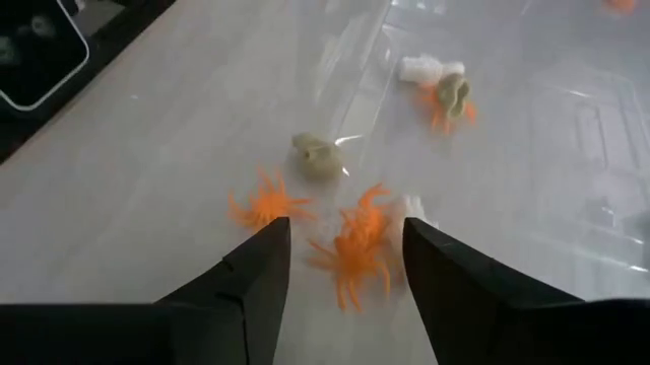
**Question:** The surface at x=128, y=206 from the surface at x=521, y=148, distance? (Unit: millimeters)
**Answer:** ~181 mm.

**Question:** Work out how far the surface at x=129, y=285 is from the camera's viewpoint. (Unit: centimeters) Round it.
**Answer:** ~11 cm.

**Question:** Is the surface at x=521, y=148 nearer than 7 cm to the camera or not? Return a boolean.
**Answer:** False

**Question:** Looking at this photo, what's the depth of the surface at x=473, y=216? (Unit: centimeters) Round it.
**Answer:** ~14 cm.

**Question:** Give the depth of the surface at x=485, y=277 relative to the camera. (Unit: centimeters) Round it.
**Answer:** ~7 cm.

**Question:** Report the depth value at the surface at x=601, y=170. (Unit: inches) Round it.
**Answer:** ~6 in.

